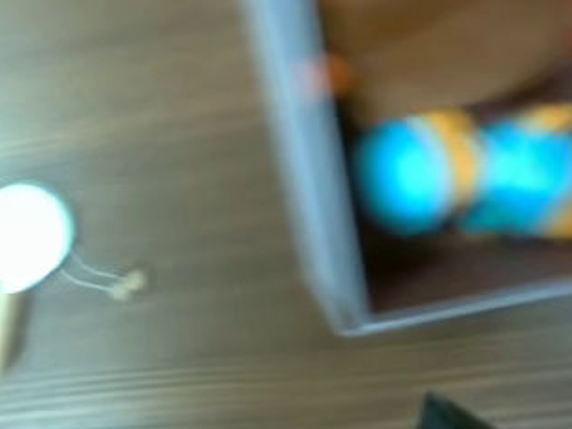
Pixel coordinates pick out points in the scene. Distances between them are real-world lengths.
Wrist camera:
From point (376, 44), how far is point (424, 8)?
approx 2.2 cm
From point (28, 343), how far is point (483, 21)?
approx 26.4 cm
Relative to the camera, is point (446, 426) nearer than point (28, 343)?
yes
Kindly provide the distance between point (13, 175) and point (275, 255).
14.4 cm
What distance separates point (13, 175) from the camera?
Roughly 29.3 cm.
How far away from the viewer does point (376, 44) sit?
24.7 cm from the camera.
